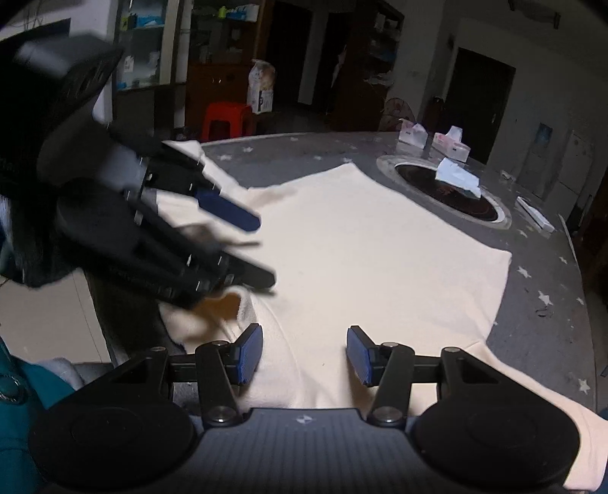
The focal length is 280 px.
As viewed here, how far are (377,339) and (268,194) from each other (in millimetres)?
196

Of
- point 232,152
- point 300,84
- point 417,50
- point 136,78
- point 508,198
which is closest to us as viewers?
point 232,152

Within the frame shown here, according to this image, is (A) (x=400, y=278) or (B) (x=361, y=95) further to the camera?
(B) (x=361, y=95)

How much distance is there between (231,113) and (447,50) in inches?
153.85

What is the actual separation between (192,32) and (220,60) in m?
0.459

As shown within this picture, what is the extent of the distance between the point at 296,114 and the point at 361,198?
4523mm

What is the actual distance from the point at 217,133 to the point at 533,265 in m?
2.064

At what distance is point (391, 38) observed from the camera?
301.1cm

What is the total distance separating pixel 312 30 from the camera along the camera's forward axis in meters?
3.797

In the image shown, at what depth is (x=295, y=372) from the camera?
136 mm

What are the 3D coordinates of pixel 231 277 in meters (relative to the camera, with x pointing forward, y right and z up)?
(0.161, -0.042, -0.009)

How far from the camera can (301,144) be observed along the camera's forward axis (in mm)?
537

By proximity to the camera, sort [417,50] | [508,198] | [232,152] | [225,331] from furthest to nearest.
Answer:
[417,50]
[508,198]
[232,152]
[225,331]

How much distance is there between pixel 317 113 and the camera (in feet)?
14.333

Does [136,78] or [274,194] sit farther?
[136,78]

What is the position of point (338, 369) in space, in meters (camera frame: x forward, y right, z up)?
(0.158, 0.020, -0.063)

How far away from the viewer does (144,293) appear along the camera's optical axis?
0.380 feet

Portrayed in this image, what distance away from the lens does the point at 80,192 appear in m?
0.098

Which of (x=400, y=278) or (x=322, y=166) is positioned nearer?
(x=400, y=278)

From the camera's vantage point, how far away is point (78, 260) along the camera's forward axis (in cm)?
9.1

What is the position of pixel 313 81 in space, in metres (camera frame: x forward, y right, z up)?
(4.289, 0.161, 3.250)

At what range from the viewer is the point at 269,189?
1.006ft

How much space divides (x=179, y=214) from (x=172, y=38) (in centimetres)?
165.9
